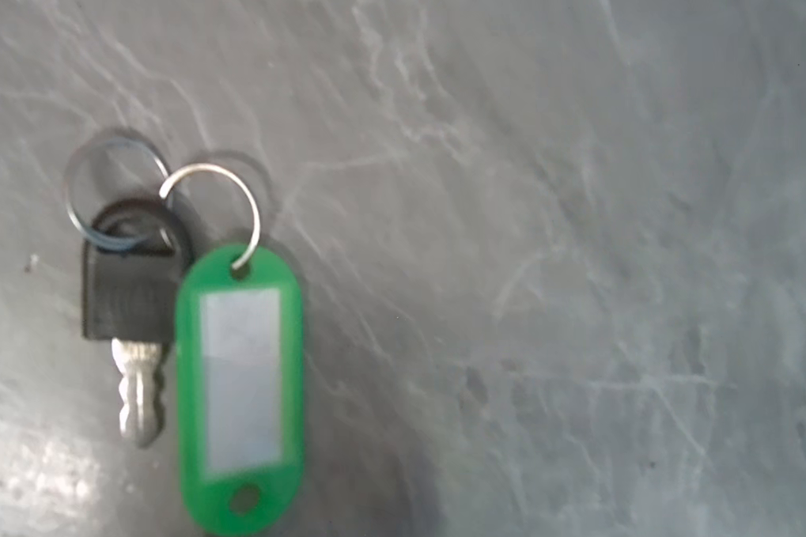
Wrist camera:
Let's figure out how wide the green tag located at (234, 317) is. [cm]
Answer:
2.2 centimetres
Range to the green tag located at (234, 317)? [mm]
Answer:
93 millimetres
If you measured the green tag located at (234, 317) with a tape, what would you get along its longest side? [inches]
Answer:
1.9 inches
